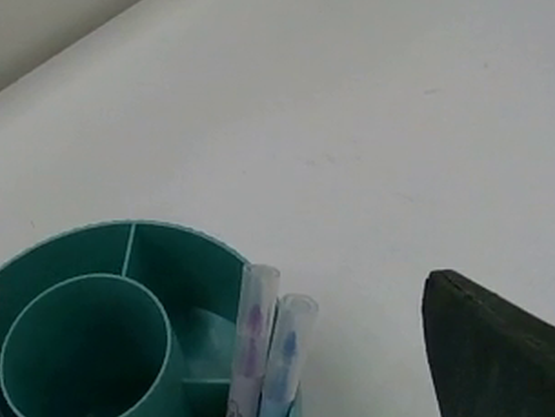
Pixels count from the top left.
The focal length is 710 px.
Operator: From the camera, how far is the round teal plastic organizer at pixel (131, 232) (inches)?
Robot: Approximately 12.0 inches.
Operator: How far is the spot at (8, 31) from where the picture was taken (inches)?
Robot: The spot at (8, 31) sits about 19.5 inches away.
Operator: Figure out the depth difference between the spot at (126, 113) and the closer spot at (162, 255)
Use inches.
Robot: About 6.6 inches further away.
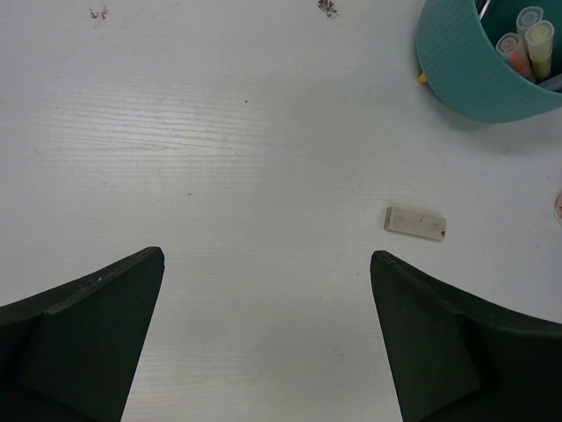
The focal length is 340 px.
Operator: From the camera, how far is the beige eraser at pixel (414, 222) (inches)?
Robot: Approximately 12.0 inches.
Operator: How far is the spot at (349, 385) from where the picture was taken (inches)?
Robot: The spot at (349, 385) sits about 12.0 inches away.
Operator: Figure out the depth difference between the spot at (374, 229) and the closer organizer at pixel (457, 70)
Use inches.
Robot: About 1.9 inches further away.
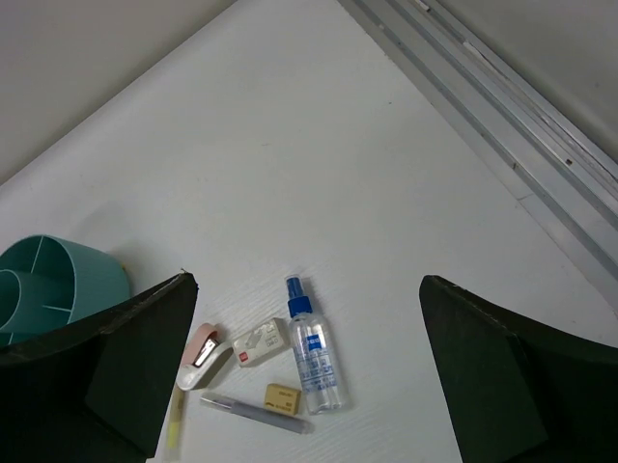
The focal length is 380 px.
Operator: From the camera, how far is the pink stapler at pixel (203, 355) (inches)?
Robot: Approximately 15.4 inches.
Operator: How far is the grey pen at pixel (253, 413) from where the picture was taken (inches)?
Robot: The grey pen at pixel (253, 413) sits about 14.6 inches away.
